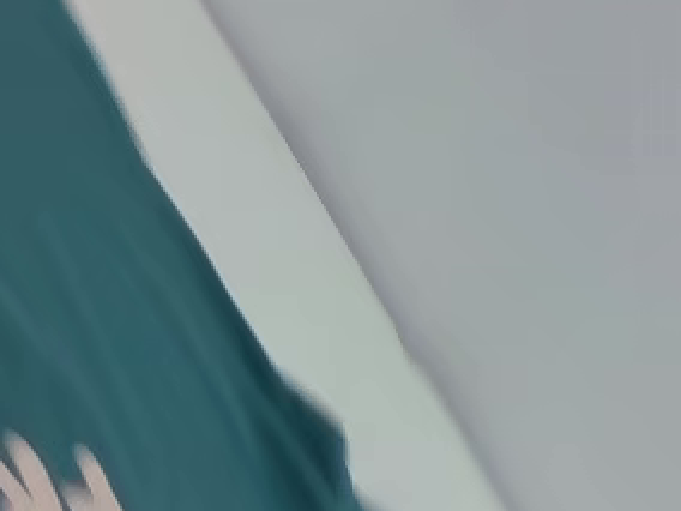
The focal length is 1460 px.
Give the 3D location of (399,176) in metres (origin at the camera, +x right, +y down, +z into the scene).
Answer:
(0.040, -0.054, 1.012)

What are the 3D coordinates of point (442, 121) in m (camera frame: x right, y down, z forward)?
(0.069, -0.091, 1.006)

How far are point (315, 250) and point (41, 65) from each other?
301 mm

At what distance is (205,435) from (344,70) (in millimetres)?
543

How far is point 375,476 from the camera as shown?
2.345 ft

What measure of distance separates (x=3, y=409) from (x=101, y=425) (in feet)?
0.182

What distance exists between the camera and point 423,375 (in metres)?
0.961

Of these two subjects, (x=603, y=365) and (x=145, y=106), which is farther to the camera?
(x=603, y=365)

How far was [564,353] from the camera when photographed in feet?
3.073

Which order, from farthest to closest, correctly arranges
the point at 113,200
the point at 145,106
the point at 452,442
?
1. the point at 452,442
2. the point at 145,106
3. the point at 113,200

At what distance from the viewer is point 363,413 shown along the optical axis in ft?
2.527

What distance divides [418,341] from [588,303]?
116 mm

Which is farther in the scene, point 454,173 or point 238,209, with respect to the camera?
point 454,173

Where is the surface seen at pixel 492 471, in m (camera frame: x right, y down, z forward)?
(0.098, 0.139, 0.937)

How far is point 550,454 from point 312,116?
299mm

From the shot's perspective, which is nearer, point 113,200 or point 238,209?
point 113,200

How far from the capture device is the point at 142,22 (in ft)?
2.911

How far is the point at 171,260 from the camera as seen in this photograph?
0.631m

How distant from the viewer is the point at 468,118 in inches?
39.30

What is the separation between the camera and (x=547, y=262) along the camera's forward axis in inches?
37.56

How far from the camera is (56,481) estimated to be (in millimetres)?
417

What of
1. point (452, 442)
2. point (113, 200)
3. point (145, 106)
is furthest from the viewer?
point (452, 442)
